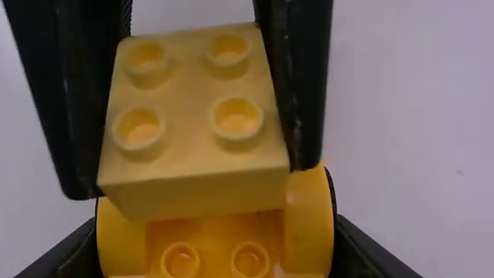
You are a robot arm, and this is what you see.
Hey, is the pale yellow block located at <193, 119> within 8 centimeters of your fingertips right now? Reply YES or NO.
YES

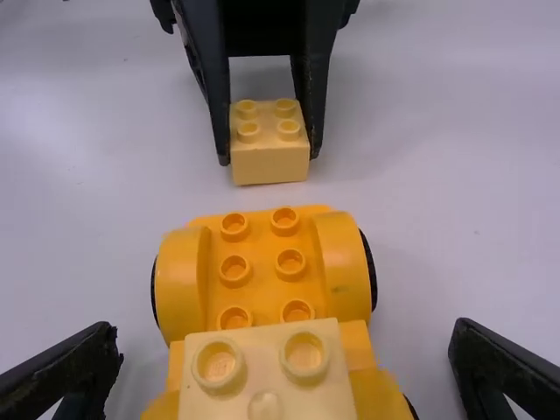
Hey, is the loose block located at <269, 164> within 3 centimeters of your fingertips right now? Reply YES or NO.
NO

